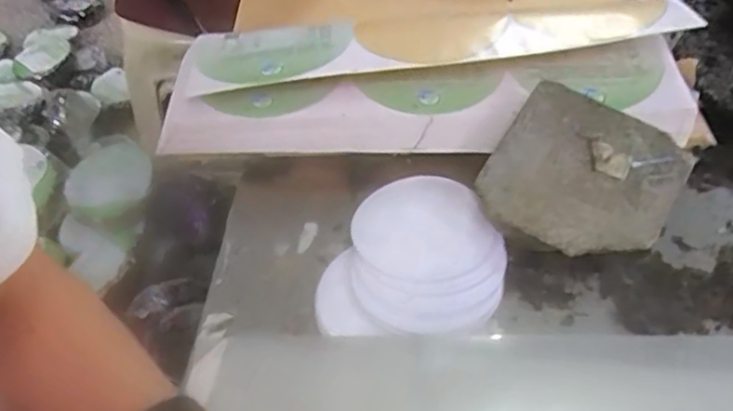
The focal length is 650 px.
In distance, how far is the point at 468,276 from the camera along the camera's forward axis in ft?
1.704

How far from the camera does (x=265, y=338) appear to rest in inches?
19.51

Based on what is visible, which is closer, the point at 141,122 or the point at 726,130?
the point at 726,130

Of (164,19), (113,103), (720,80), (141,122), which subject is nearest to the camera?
(720,80)

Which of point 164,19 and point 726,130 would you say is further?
point 164,19

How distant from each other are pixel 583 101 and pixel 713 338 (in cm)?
22.2

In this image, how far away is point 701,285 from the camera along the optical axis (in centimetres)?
50.1

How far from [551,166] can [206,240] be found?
860 mm

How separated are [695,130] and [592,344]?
249 mm

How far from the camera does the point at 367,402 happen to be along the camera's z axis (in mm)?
482

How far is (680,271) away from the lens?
0.510 meters

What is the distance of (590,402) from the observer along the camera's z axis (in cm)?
45.1

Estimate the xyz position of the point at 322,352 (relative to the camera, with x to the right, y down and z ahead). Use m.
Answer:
(-0.033, 0.110, 0.489)

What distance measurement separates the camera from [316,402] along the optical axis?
489 mm

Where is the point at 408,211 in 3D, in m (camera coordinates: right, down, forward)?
(0.038, 0.005, 0.574)

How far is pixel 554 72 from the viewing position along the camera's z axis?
2.071 feet

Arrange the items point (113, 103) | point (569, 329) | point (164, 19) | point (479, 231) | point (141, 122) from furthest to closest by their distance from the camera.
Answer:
point (113, 103)
point (141, 122)
point (164, 19)
point (479, 231)
point (569, 329)

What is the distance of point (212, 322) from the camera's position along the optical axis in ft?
1.663

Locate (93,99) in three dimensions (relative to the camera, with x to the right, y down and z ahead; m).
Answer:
(-0.663, -0.260, 1.609)

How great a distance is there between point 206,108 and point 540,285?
0.340 m

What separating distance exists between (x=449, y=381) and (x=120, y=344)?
23.1cm

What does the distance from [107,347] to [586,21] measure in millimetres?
509
